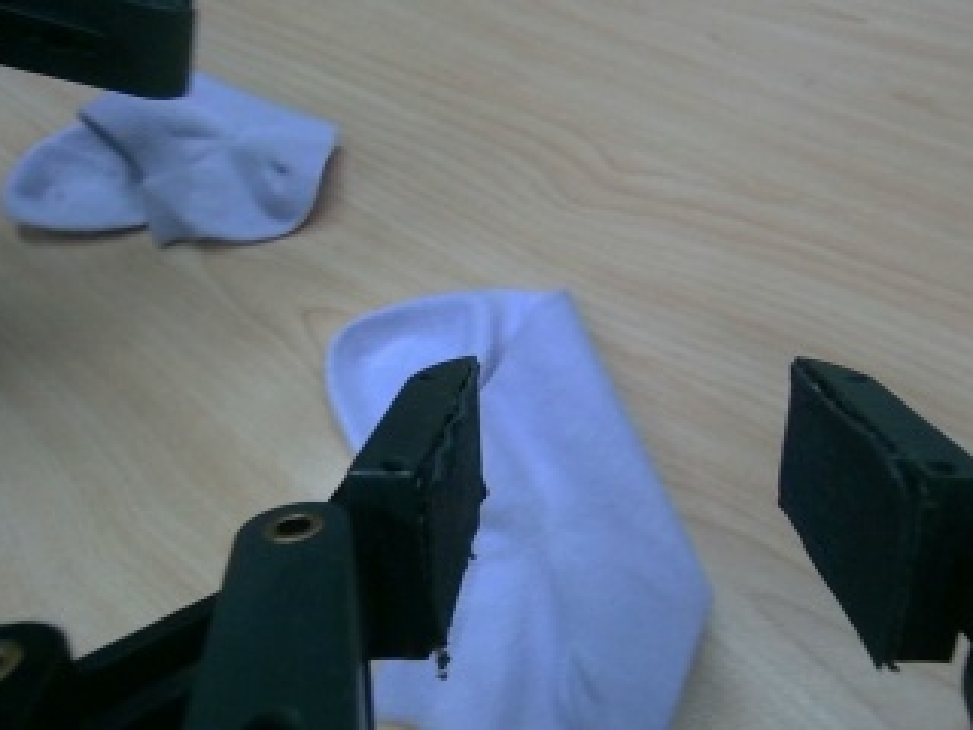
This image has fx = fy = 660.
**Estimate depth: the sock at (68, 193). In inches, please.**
10.0

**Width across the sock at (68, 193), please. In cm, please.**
4.4

